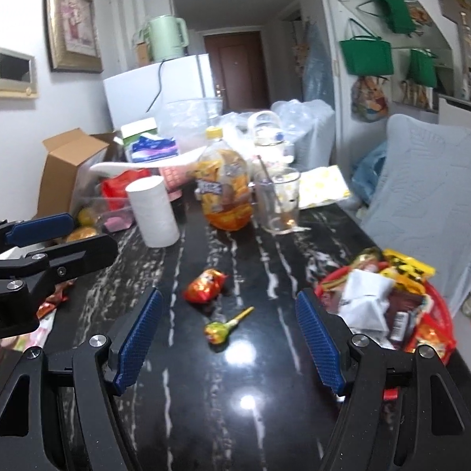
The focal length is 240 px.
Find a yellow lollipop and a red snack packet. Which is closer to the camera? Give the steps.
Yellow lollipop: pixel (217, 332), depth ≈ 27.0 cm
Red snack packet: pixel (206, 285), depth ≈ 33.0 cm
Depths: 27.0 < 33.0
Answer: yellow lollipop
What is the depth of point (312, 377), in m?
0.22
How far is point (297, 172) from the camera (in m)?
0.42
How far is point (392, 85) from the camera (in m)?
1.58
